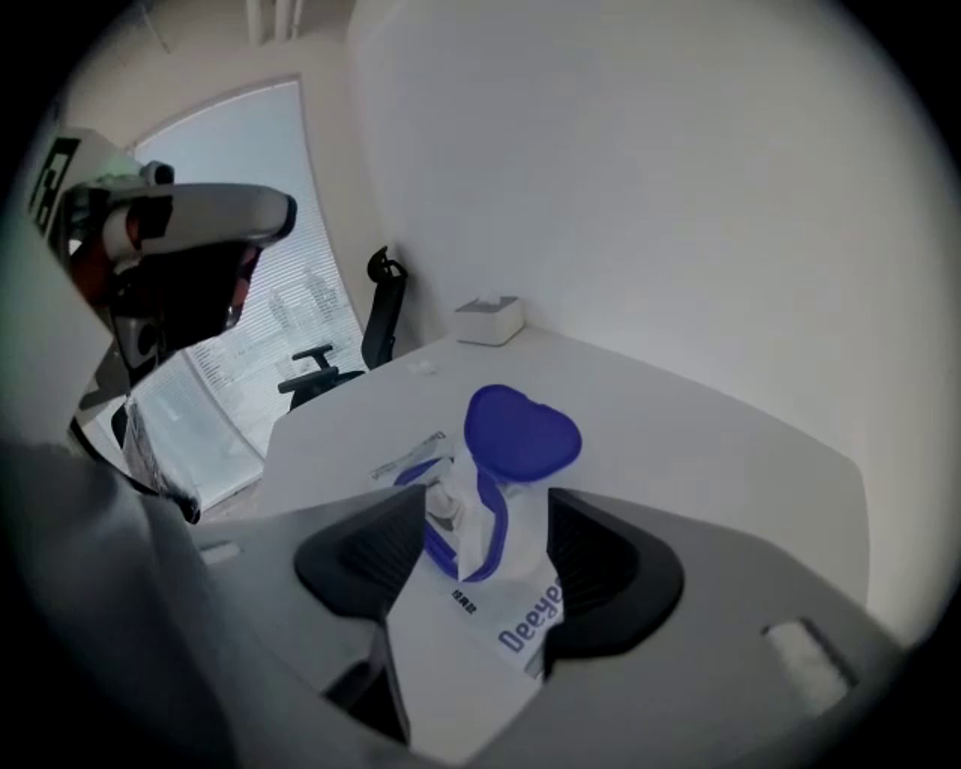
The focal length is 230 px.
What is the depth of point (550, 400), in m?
0.296
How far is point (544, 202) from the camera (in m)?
0.324
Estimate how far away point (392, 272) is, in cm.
97.2
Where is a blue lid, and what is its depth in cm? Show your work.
Pixel: (518, 439)
Endpoints: (468, 416), (568, 464)
Size in pixels = √((568 − 468)² + (464 − 416)²) = 111 px
Real size ≈ 9.3 cm
Depth = focal length × real size / size in pixels = 230 × 9.3 / 111 = 19.3 cm
